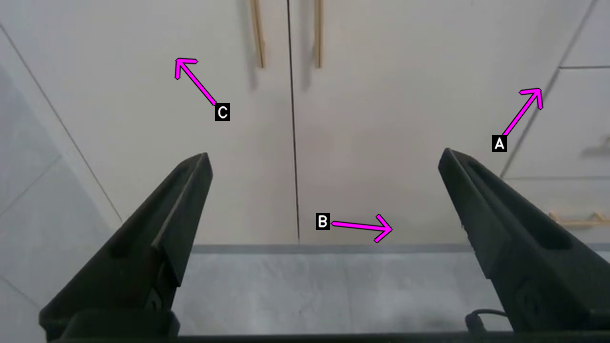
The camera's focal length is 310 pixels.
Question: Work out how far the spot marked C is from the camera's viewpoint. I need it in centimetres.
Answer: 45.6 centimeters

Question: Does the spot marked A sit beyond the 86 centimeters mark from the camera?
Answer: No

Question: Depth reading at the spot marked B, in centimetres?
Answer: 71.4 centimeters

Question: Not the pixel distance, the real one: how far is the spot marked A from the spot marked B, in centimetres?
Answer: 39.0 centimeters

